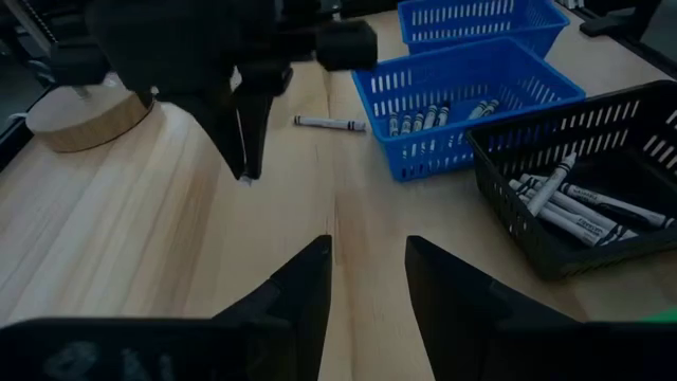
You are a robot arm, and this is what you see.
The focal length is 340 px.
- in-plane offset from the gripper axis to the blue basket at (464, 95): 11.1 cm to the right and 3.1 cm up
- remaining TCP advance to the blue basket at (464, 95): 25.4 cm
